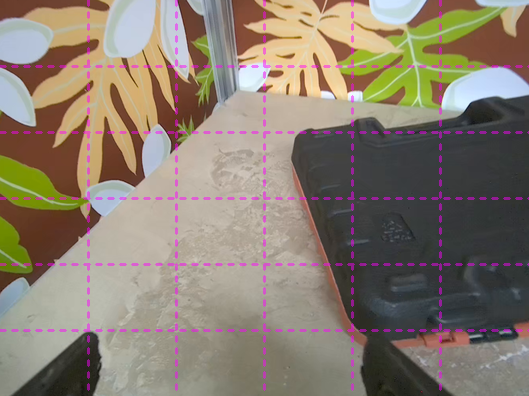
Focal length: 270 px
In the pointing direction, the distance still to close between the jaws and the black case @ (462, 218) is 9 cm.
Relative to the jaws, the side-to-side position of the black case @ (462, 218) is 15 cm to the right.
